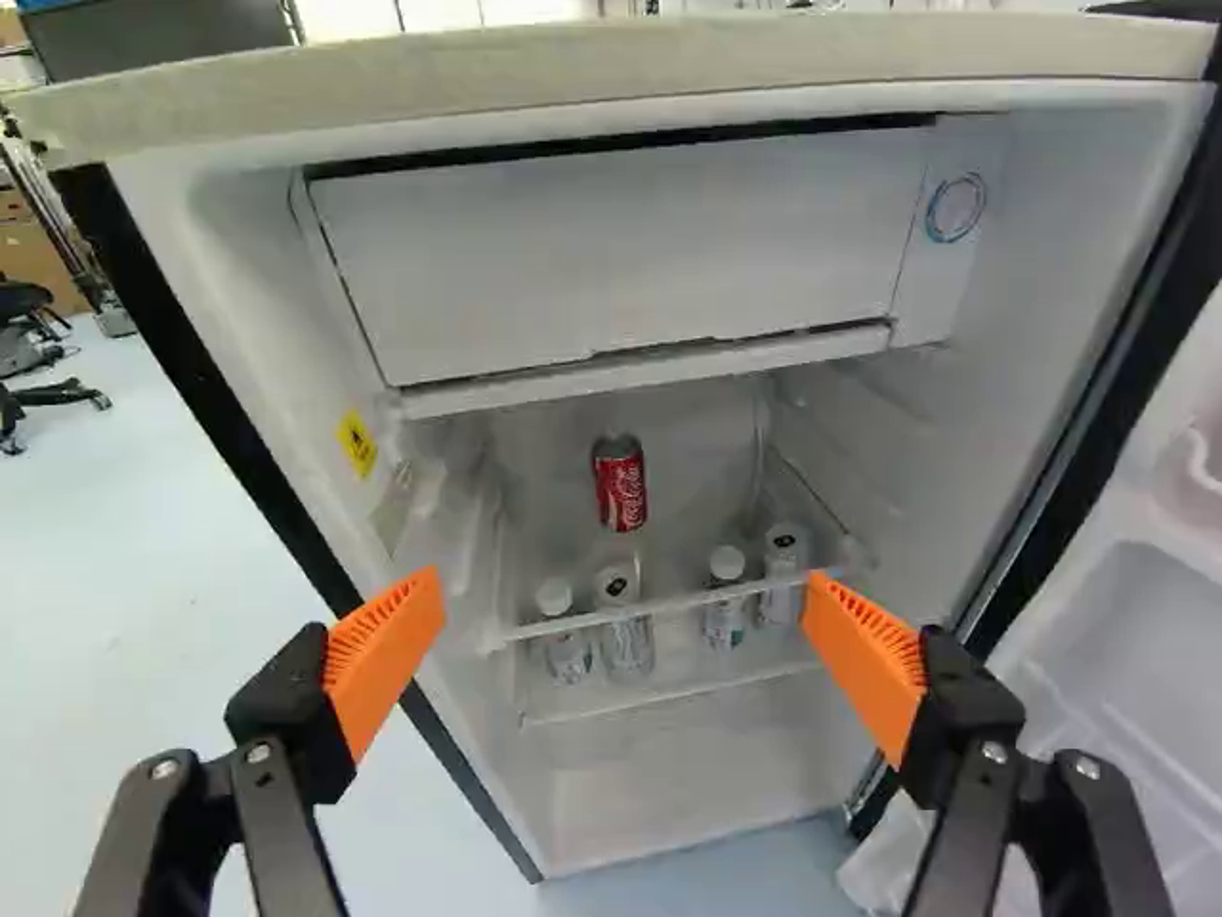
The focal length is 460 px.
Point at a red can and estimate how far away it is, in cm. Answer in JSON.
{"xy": [621, 484], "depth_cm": 51.8}
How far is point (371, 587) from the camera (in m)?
0.257
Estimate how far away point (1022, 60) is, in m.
0.163
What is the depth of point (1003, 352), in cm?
28.6
